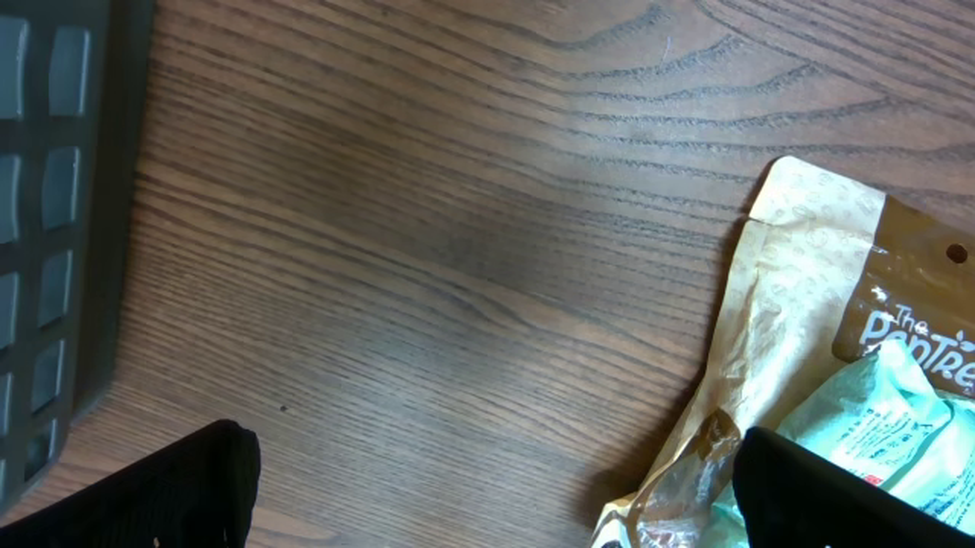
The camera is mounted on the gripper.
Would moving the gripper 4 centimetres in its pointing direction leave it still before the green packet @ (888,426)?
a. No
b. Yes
b
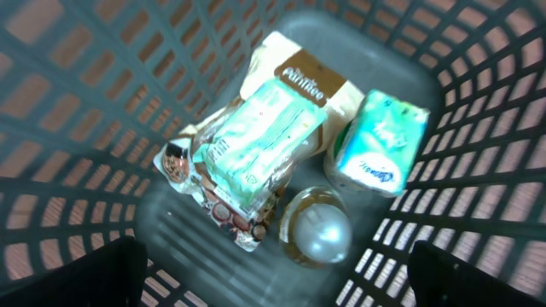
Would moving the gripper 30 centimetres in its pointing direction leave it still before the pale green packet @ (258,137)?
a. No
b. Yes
a
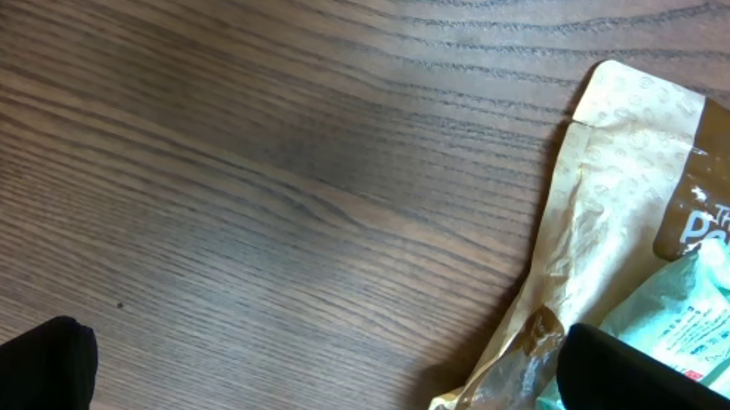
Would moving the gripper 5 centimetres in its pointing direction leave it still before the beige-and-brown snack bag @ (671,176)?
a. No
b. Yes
b
